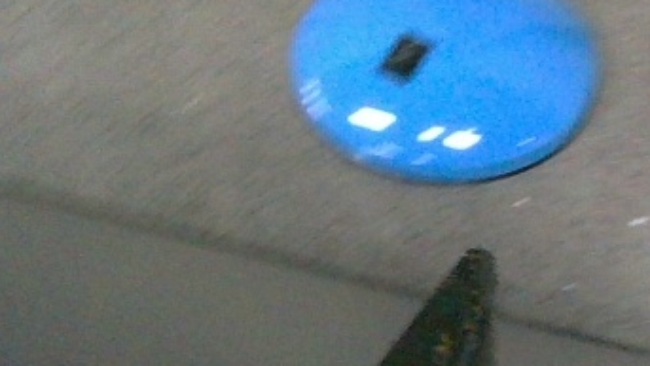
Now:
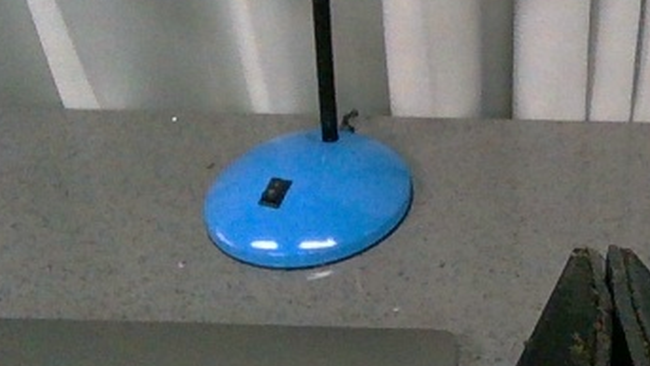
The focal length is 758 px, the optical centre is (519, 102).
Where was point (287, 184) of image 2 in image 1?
[425, 48]
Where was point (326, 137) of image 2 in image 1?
out of view
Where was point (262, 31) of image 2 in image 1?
out of view
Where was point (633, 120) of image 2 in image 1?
out of view
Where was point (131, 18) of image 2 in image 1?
out of view
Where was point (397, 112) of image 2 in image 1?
out of view
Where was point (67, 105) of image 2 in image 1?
out of view
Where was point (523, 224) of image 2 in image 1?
out of view
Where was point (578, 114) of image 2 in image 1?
out of view
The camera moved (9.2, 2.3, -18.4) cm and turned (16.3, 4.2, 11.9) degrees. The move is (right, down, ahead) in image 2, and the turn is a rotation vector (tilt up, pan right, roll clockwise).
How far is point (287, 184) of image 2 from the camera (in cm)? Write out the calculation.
Same point in image 1: (425, 48)
Lens distortion: small
Corrected for the turn = (425, 48) rotated by (-16.3, -4.2, -11.9) degrees = (378, 293)
Parallax in y = 293 - 184 = 109 px
Pixels from centre = 293 - 102 = 191 px
Depth = (focal length * move down - pixels from centre * move ahead) / parallax = (758 * 2.3 - 191 * (-18.4)) / 109 = (1743.4 - (-3514.4)) / 109 = 5257.8 / 109 = 48.2 cm
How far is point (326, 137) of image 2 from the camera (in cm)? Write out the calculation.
Same point in image 1: out of view, so can't triangulate
Depth ~ 53.3 cm
